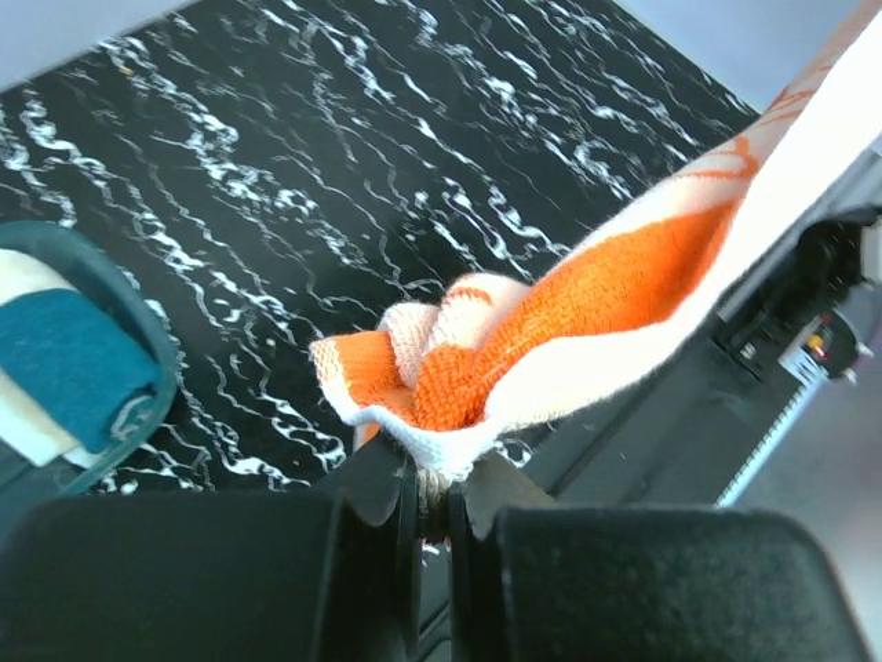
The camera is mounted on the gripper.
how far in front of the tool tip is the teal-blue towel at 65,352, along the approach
18.7 cm
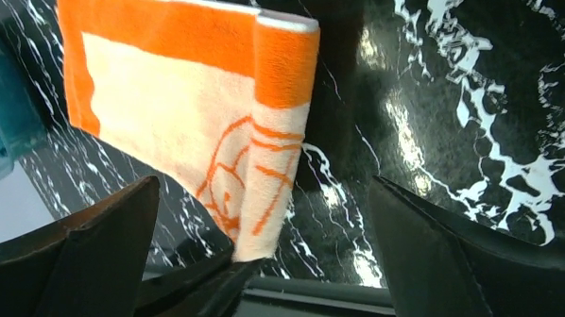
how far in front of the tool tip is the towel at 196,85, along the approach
15.3 cm
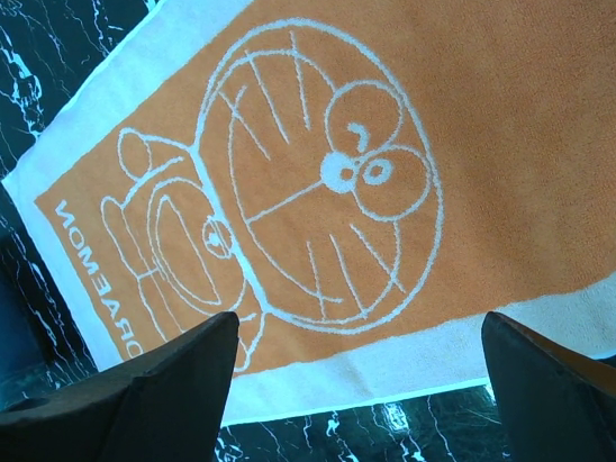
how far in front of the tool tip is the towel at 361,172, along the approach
15.9 cm
